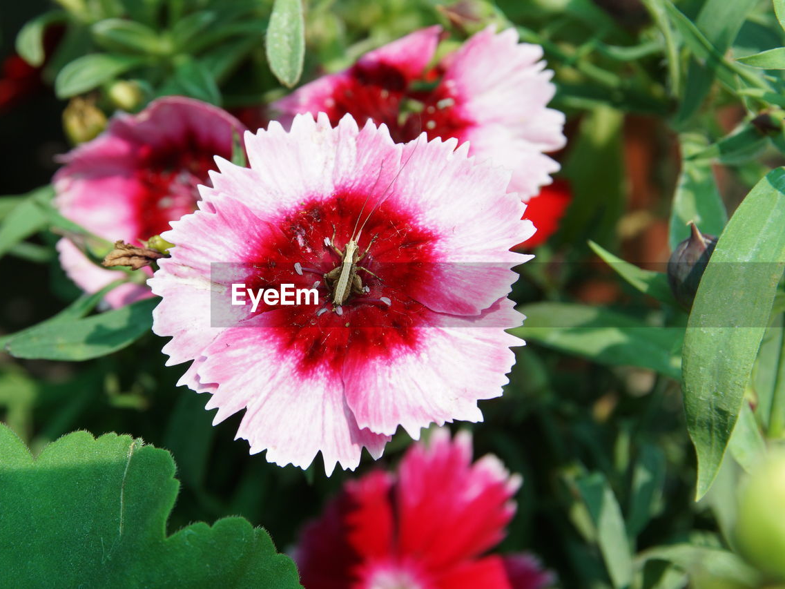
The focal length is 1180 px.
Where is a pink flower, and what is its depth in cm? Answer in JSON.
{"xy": [369, 331], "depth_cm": 12.8}
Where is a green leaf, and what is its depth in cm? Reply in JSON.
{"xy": [602, 336], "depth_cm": 14.9}
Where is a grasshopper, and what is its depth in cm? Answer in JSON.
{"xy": [351, 257], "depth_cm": 12.7}
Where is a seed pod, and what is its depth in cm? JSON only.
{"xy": [690, 265], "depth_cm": 12.7}
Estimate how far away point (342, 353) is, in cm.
12.7
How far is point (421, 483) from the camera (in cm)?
17.0
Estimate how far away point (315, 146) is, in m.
0.125
